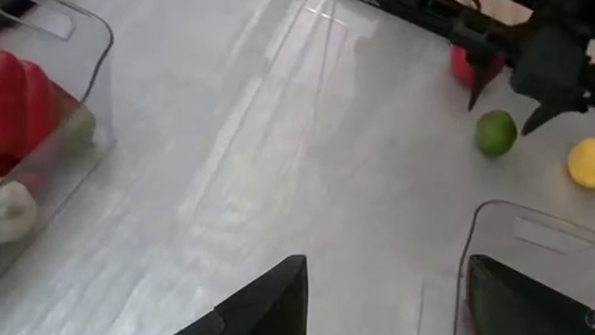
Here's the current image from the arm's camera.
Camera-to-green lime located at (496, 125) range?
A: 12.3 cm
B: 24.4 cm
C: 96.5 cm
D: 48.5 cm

D

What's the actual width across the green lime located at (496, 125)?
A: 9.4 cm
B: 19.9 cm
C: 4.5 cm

C

